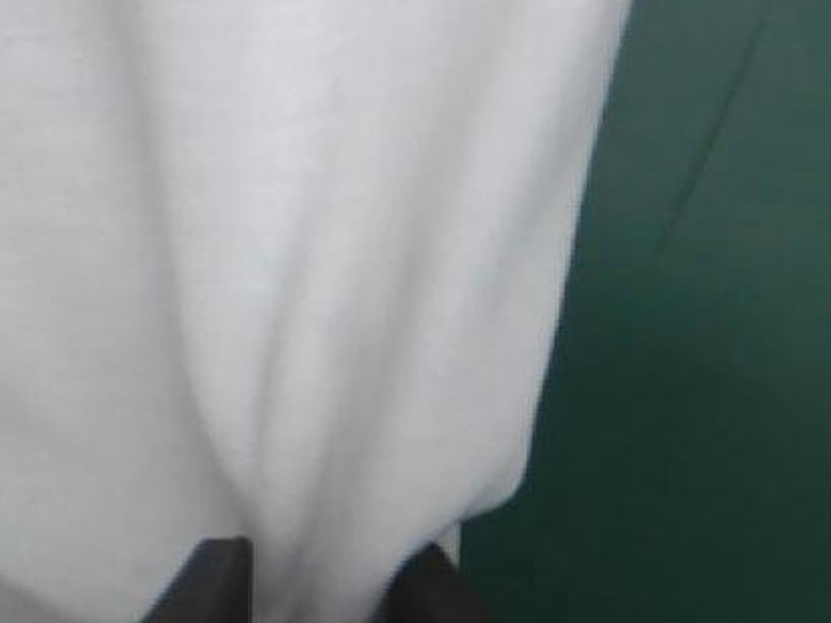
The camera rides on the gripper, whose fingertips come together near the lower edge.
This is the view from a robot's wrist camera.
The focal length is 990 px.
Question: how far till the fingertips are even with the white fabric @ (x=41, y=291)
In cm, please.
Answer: approx. 5.1 cm

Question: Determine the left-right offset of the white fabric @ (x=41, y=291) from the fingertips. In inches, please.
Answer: left: 1.7 in

